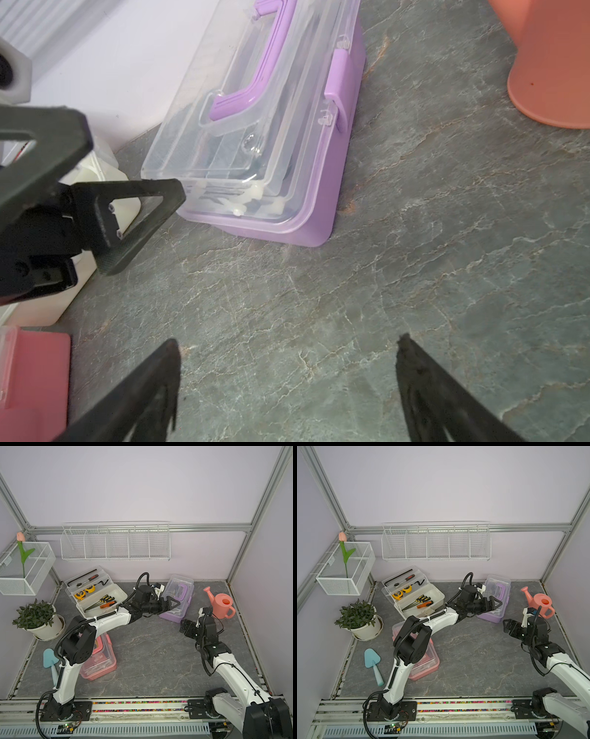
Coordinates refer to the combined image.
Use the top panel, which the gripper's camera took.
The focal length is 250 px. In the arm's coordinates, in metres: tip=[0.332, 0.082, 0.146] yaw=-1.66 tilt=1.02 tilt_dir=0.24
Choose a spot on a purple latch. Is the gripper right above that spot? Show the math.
Purple latch: pixel (339, 89)
Going straight down, the gripper lands at: (364, 355)
Error right in the picture ≈ 0.021 m, after correcting for the viewing angle (in raw pixels, the point is left of the landing spot)
Error up in the picture ≈ 0.190 m
Picture right, in the arm's axes = (cos(yaw), sin(yaw)) = (cos(-1.66), sin(-1.66)) = (-0.089, -0.996)
Picture up, in the arm's axes = (-sin(yaw), cos(yaw)) = (0.996, -0.089)
Move = error right · picture right + error up · picture up = 0.021 · (-0.089, -0.996) + 0.190 · (0.996, -0.089) = (0.187, -0.038) m
Target = tip + move = (0.332, 0.082) + (0.187, -0.038) = (0.519, 0.044) m
Length of the move = √(0.187² + (-0.038)²) = 0.191 m
Lined up (within 0.02 m)? 0.191 ≥ 0.02, so no
